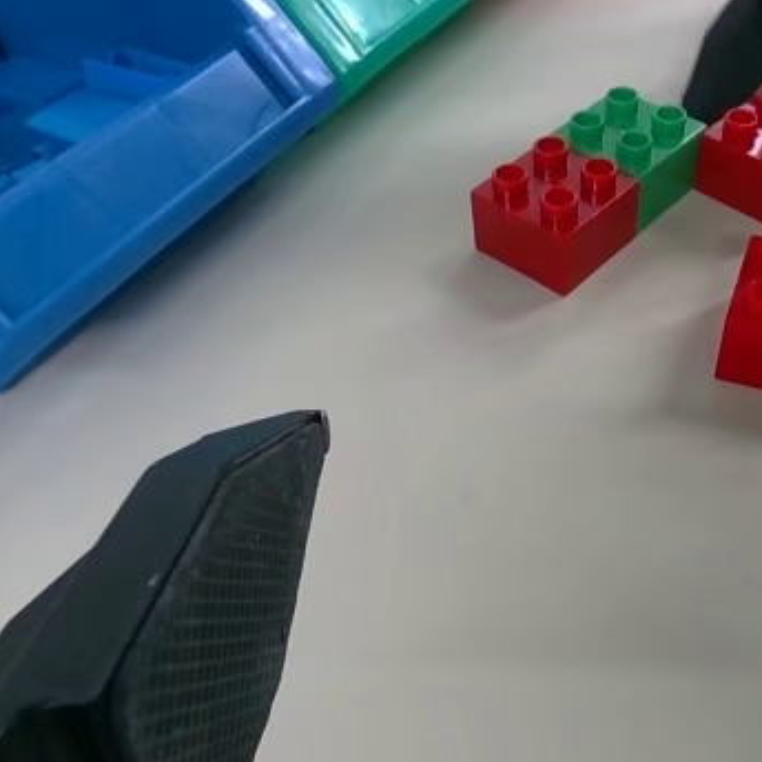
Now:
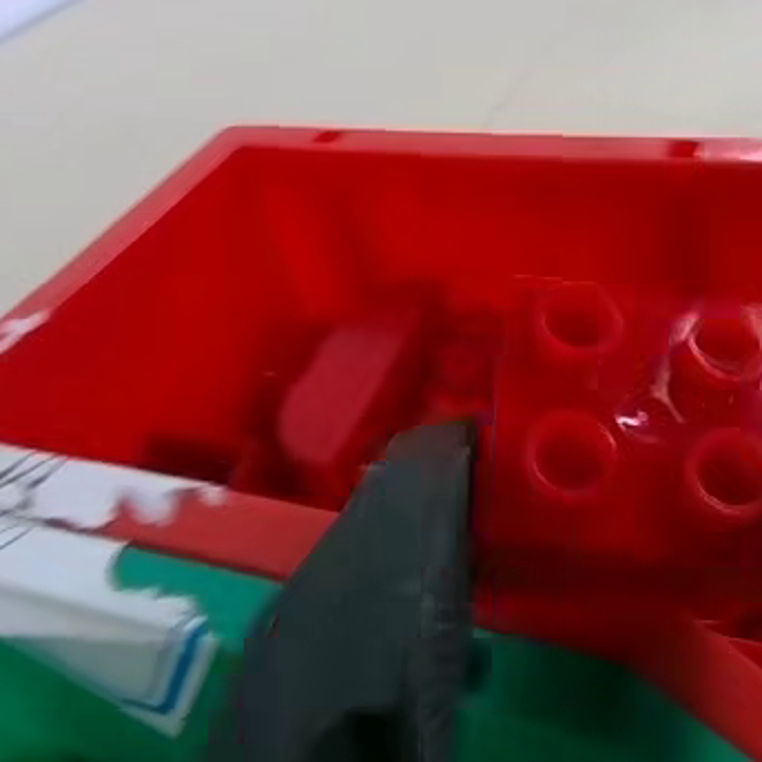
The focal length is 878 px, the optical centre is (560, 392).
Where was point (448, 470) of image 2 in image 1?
on the gripper
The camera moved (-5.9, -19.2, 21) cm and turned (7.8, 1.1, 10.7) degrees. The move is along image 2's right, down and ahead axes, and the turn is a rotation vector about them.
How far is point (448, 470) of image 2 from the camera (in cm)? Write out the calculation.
In image 1: it moves with the camera, so can't triangulate
Depth by eye ≈ 8.4 cm
